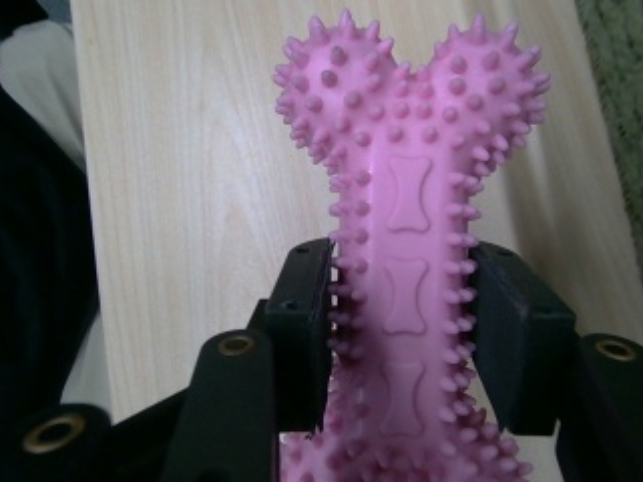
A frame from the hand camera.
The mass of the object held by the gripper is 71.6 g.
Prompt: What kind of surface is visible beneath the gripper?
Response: A light wood-grain surface

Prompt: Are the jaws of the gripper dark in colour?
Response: Yes, they are dark.

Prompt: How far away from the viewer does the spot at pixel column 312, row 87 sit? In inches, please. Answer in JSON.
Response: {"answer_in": 3.2}

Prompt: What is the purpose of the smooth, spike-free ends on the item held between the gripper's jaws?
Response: The ends of the held item are not smooth, as they are covered in spikes.

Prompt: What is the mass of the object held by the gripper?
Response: 71.6 g

